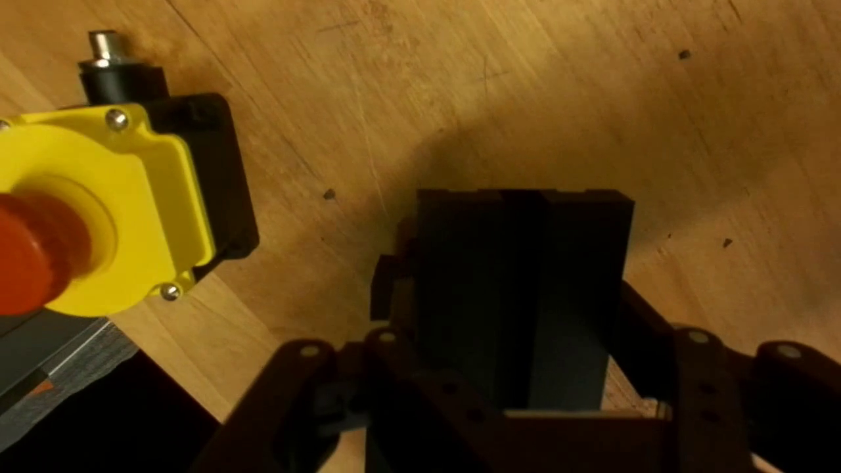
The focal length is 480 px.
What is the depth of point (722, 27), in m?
0.20
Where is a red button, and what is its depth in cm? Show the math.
Position in the image: (45, 238)
Opposite edges: (45, 194), (45, 304)
Size in the image = 304 − 194 = 110 px
Real size ≈ 3.5 cm
Distance from the camera = focal length × real size / size in the image = 480 × 3.5 / 110 = 15.3 cm
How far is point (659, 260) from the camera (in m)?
0.24
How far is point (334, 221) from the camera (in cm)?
24.1
